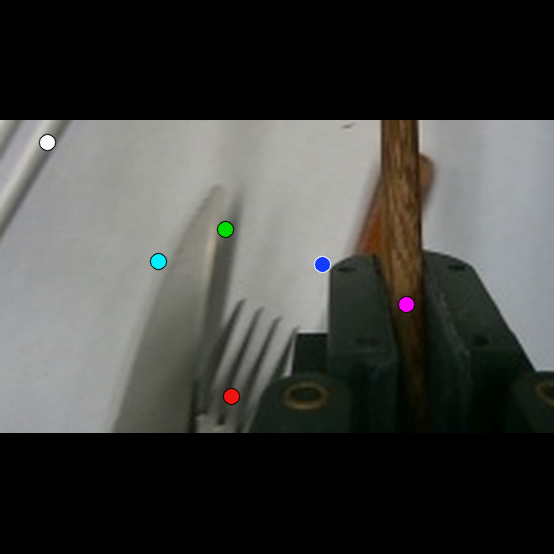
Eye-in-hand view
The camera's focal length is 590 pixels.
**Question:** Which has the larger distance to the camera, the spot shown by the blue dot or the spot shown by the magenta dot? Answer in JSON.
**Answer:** {"value": "spot shown by the blue dot"}

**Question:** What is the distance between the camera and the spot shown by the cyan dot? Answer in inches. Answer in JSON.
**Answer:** {"value_in": 7.3}

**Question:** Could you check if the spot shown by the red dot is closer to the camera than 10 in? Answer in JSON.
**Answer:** {"value": true}

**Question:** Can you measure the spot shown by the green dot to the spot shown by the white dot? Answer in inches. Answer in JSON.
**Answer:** {"value_in": 2.6}

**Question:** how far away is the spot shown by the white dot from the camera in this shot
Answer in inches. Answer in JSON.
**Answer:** {"value_in": 7.8}

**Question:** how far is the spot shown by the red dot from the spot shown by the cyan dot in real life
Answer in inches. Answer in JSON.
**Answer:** {"value_in": 1.9}

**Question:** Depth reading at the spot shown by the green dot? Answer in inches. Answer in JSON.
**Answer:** {"value_in": 7.3}

